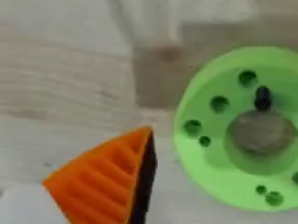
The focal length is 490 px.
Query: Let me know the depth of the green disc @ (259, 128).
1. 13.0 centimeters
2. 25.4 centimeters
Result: 2
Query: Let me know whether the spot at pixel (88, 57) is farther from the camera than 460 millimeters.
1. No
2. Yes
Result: 1
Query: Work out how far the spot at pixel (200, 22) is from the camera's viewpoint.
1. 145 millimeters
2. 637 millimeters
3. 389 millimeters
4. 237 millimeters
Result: 4
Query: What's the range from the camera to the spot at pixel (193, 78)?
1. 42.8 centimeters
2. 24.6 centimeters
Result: 2
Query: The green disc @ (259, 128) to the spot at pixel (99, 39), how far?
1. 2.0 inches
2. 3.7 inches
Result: 2
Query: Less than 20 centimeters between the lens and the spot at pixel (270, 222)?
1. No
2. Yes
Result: 1
